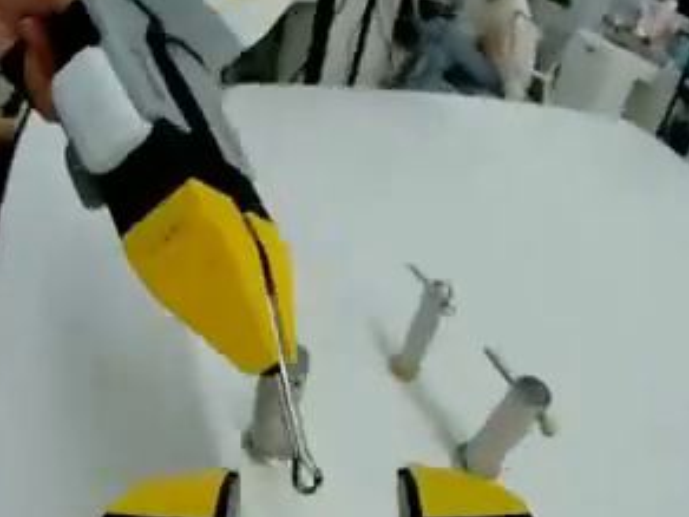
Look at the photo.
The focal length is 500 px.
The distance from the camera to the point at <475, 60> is eighty-one inches.
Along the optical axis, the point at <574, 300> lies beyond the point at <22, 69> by eight inches.
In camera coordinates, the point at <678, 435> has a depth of eleven inches.
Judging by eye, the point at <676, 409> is twelve inches from the camera.
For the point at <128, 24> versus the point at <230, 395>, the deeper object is the point at <230, 395>.
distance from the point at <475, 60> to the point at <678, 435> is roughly eighty-two inches
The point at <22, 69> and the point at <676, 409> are seventeen inches apart.
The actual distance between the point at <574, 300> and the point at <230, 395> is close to eleven inches.
